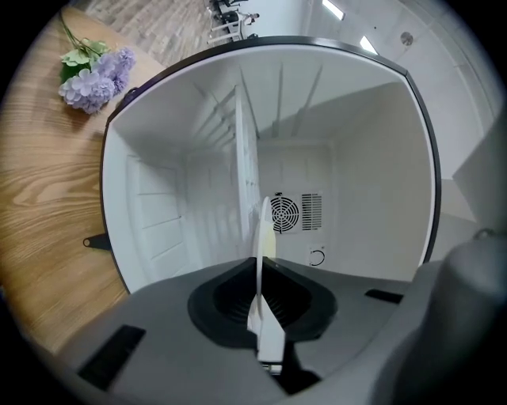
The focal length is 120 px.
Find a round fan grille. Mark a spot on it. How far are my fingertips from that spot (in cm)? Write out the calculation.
Where the fingertips would meet: at (263, 256), depth ~ 11.0 cm
Round fan grille: at (286, 211), depth ~ 26.4 cm
Forward = object depth - fingertip depth = 26.4 - 11.0 = 15.4 cm
Right of the fingertips ~ 6.2 cm
Down from the fingertips ~ -3.0 cm
Straight-line distance = sqrt(forward**2 + right**2 + down**2) = sqrt(15.4**2 + 6.2**2 + (-3.0)**2) = 16.9 cm
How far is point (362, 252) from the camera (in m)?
0.159
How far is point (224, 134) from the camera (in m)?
0.207
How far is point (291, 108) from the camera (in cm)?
14.1
